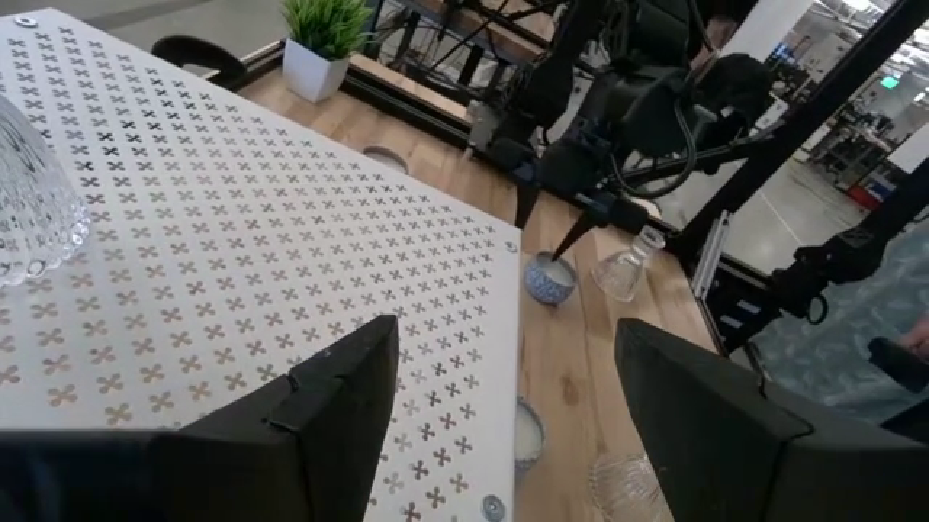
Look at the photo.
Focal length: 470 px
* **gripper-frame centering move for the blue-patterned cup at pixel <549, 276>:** right: 8 centimetres; down: 14 centimetres
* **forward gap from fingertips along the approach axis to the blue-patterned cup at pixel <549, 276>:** 41 centimetres
